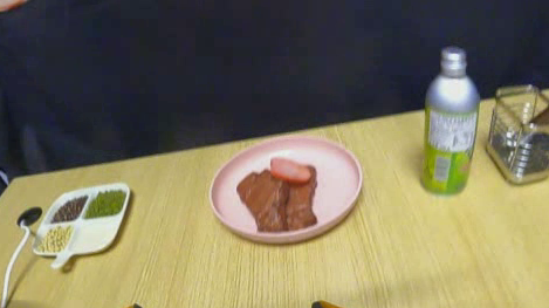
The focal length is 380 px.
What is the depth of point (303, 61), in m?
0.616
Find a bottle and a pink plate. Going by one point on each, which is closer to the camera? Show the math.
Bottle: at (451, 91), depth ≈ 33.3 cm
Pink plate: at (310, 150), depth ≈ 55.2 cm
Comparison: 33.3 < 55.2
Closer to the camera: bottle
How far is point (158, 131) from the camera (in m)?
0.786
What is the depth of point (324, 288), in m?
0.360
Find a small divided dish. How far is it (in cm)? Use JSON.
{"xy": [76, 230], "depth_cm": 53.2}
